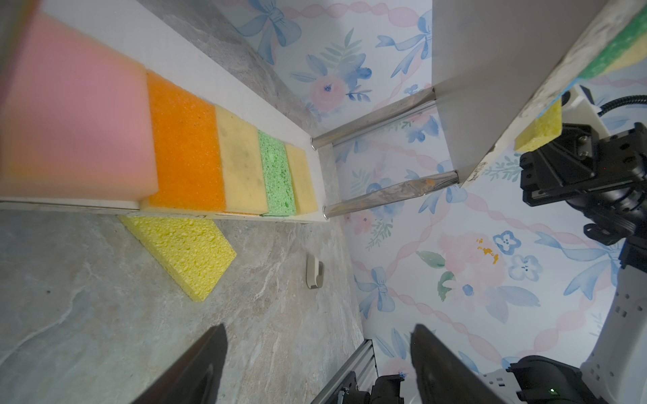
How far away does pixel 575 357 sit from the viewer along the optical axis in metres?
0.549

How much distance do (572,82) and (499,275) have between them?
70.7 cm

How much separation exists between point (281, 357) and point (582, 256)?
76.9cm

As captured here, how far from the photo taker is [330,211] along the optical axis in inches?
19.91

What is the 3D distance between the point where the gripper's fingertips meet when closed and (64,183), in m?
0.161

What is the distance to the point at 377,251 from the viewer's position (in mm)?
825

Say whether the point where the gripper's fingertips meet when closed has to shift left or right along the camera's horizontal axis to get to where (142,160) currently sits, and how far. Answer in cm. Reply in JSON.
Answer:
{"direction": "left", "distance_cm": 12.9}

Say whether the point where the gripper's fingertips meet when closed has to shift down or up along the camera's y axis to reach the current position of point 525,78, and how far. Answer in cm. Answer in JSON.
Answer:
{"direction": "up", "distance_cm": 11.5}

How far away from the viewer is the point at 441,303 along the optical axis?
2.302 ft

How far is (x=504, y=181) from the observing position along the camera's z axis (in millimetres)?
681

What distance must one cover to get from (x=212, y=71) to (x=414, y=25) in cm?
53.9

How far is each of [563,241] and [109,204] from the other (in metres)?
0.912

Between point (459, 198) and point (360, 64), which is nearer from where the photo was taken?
point (360, 64)

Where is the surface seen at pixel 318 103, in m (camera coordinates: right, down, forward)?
(-0.001, -0.323, 0.766)

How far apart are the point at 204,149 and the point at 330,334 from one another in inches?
19.09

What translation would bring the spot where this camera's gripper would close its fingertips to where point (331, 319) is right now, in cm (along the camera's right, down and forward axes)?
(3.2, 21.7, 47.1)

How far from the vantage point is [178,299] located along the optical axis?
0.256m

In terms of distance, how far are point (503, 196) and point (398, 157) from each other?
13.33 inches

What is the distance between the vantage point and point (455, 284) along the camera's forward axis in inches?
27.35

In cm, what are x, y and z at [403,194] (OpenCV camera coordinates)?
(16.5, -2.1, 44.3)

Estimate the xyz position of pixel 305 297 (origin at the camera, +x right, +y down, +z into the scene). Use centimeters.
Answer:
(-2.9, 18.4, 48.2)

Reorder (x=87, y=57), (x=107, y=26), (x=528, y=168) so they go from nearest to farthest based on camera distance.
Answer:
(x=87, y=57), (x=107, y=26), (x=528, y=168)

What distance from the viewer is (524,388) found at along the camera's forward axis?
1.160ft

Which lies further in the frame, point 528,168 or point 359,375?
point 359,375

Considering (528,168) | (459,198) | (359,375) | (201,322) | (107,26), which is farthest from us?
(459,198)

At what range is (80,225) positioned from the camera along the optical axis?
19.8 cm

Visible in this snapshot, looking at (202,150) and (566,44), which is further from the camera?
(202,150)
